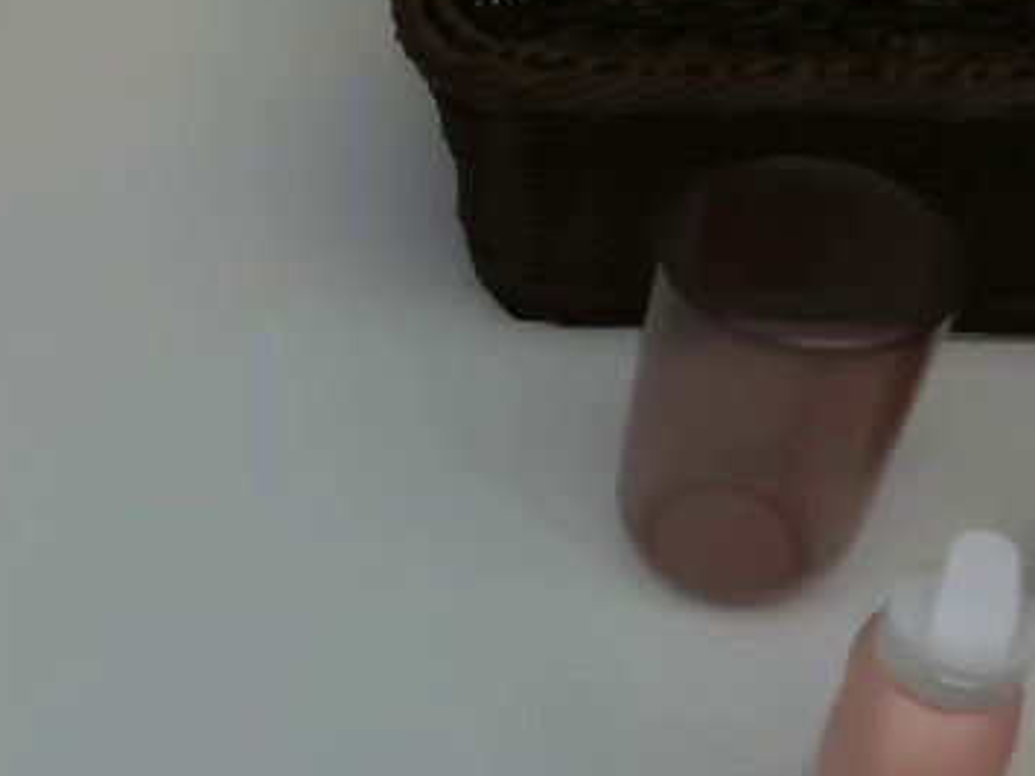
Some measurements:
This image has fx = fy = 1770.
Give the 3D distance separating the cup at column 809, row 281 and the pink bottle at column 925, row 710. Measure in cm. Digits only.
11.7

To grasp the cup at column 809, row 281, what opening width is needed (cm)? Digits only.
6.4

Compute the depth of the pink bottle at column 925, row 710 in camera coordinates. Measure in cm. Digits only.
33.1

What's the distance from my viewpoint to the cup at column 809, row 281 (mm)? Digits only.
401

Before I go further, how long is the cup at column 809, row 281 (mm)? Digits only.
111

